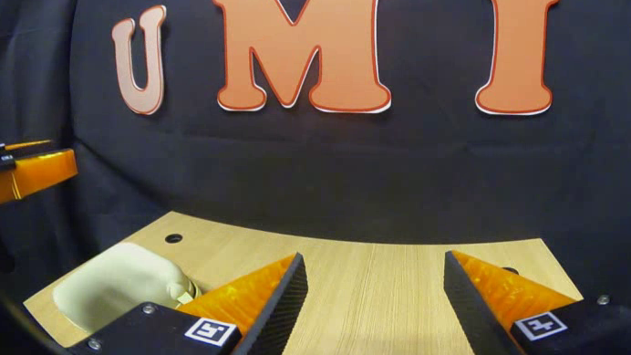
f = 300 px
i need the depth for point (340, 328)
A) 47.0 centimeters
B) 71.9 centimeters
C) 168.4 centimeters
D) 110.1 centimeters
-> A) 47.0 centimeters
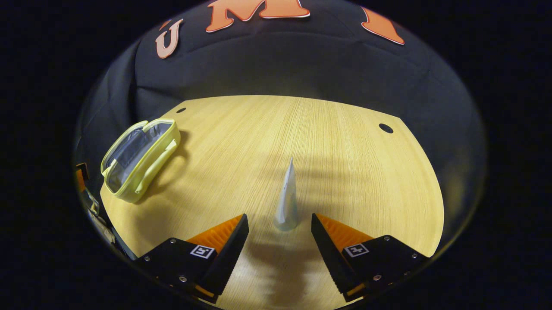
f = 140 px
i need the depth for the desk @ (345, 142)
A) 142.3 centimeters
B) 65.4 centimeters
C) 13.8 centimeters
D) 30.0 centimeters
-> D) 30.0 centimeters
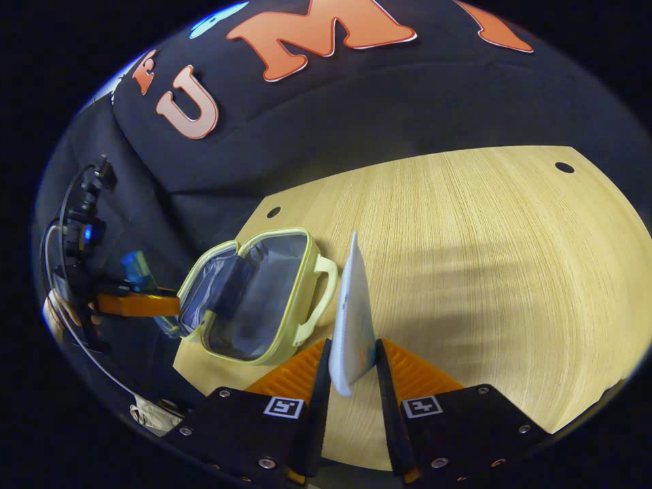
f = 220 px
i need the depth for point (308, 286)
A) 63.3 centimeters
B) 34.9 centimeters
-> B) 34.9 centimeters
